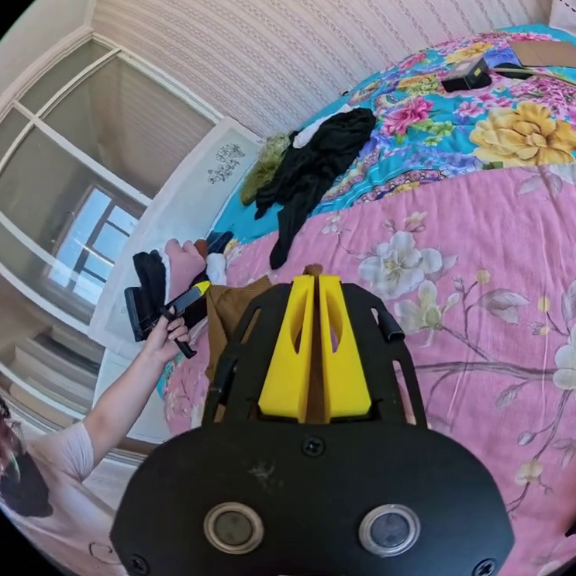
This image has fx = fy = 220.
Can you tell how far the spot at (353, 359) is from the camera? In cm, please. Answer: Maybe 7.1 cm.
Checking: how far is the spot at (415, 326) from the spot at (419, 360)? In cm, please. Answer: Roughly 3.7 cm.
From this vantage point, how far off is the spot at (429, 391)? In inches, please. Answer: About 6.4 in.
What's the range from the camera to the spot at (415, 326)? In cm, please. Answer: About 20.2 cm.
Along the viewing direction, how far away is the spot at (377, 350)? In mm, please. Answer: The camera is 72 mm from the spot at (377, 350).
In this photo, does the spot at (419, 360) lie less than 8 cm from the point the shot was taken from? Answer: no
